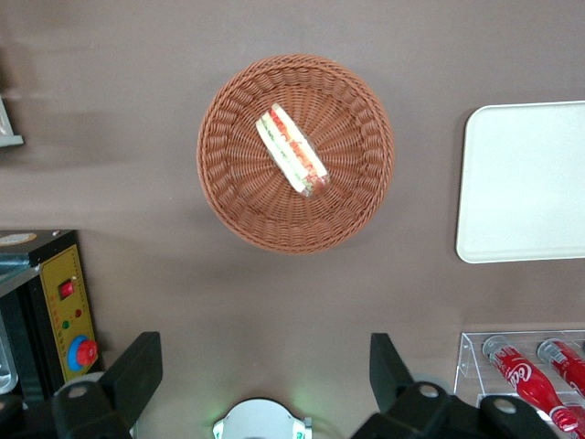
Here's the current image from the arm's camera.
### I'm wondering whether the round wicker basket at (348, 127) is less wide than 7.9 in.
No

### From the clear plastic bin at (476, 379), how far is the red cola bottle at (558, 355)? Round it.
6 in

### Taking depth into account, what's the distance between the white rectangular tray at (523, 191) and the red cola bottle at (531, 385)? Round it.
12 in

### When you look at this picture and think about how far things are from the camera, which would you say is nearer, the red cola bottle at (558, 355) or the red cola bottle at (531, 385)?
The red cola bottle at (531, 385)

